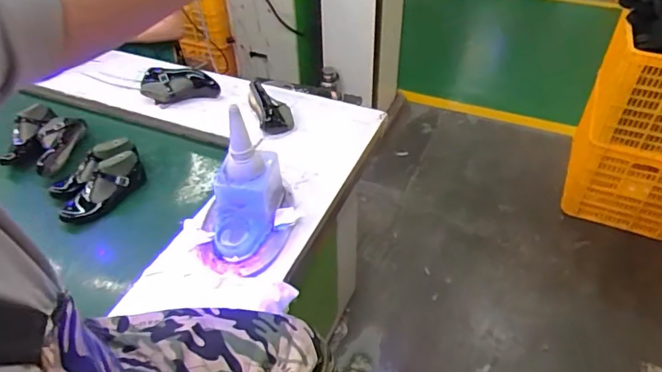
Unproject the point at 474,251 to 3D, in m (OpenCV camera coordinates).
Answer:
(0.564, 0.257, 1.945)

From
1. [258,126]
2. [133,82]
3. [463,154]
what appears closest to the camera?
[258,126]

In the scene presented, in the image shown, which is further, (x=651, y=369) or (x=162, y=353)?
(x=651, y=369)

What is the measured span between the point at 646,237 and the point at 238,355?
1.860m

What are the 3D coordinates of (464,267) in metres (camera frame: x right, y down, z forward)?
(0.506, 0.310, 1.875)

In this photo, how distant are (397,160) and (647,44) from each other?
109.9 cm

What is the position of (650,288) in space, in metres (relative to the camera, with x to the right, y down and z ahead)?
(1.163, 0.373, 1.802)

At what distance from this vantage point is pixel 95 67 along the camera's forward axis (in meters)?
1.564

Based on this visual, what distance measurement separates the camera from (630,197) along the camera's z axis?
73.99 inches

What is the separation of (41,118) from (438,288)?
1.361m

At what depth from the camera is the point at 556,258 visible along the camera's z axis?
1.907m

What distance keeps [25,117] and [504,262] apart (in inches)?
64.99

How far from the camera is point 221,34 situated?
2.409 meters

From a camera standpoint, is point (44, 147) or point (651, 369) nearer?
point (44, 147)

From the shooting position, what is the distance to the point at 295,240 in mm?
951

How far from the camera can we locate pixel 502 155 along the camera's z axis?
7.659 feet

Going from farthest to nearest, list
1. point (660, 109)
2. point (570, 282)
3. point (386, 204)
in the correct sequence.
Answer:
point (386, 204) → point (570, 282) → point (660, 109)

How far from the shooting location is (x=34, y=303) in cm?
27.0

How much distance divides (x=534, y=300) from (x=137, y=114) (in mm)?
1462

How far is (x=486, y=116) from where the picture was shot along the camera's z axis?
102.41 inches

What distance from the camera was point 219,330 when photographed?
71.0cm

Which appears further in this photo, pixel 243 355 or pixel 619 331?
pixel 619 331

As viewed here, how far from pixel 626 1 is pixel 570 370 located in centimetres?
130.5
